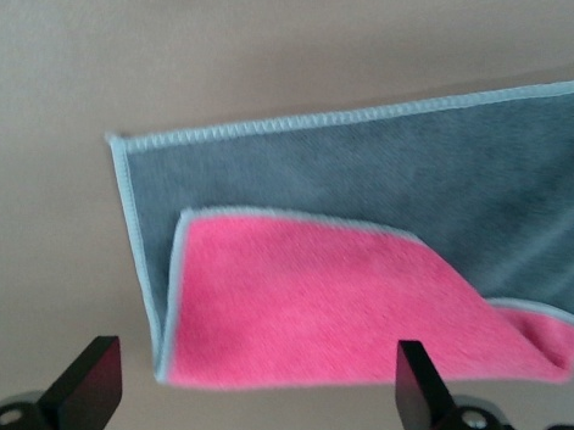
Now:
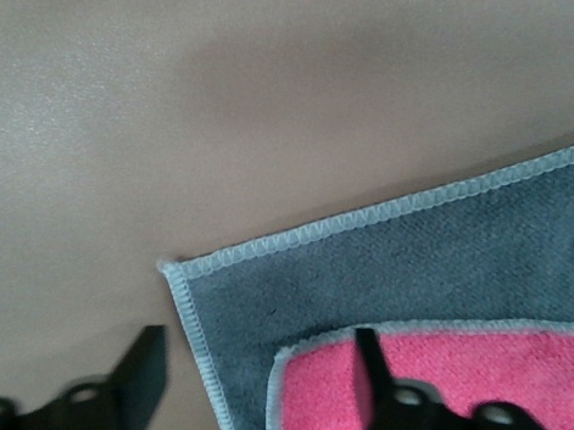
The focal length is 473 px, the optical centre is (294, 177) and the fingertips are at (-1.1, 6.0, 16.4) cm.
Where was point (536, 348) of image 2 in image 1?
[377, 245]
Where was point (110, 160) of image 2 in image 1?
[80, 51]
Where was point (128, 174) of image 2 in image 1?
[93, 65]
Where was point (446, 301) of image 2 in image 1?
[317, 200]
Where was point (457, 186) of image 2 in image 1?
[336, 115]
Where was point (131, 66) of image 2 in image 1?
out of view
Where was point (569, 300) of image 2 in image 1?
[408, 215]
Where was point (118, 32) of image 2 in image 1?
out of view
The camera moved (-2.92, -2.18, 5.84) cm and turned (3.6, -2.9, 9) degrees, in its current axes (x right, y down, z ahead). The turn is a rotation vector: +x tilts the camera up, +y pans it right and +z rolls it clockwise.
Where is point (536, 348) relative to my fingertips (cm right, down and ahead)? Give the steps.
In image 1: (377, 245)
Lens distortion: small
Corrected for the turn = (377, 245) rotated by (-3.6, 2.9, -9) degrees = (415, 260)
Disparity in x = 415 - 536 = -121 px
Pixels from centre = 415 - 294 = 121 px
Depth = (focal length * move right - pixels from centre * move ahead) / disparity = (473 * (-2.92) - 121 * 5.84) / (-121) = (-1381.16 - 706.64) / (-121) = -2087.8 / (-121) = 17.3 cm
Right of the camera ~ 9.0 cm
Down from the camera ~ 6.4 cm
From the fingertips = (right, down, depth) - fingertips = (9.0, 6.4, 17.3) - (-1.1, 6.0, 16.4) = (10.1, 0.4, 0.9) cm
Is that point where the fingertips would close? no
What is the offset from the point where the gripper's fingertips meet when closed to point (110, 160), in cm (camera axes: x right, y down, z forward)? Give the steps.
In image 1: (80, 51)
Lens distortion: small
Corrected for the turn = (80, 51) rotated by (-3.6, 2.9, -9) degrees = (96, 116)
Disparity in y = 116 - 160 = -44 px
Pixels from centre = 116 - 177 = -61 px
Depth = (focal length * move down - pixels from centre * move ahead) / disparity = (473 * (-2.18) - (-61) * 5.84) / (-44) = (-1031.14 - (-356.24)) / (-44) = -674.9 / (-44) = 15.3 cm
Right of the camera = (x - centre x) * depth / focal length = (110 - 294) * 15.3 / 473 = -6.0 cm
Down from the camera = (y - centre y) * depth / focal length = (160 - 177) * 15.3 / 473 = -0.5 cm
From the fingertips = (right, down, depth) - fingertips = (-6.0, -0.5, 15.3) - (-1.1, 6.0, 16.4) = (-4.9, -6.5, -1.1) cm
Is that point where the fingertips would close? no
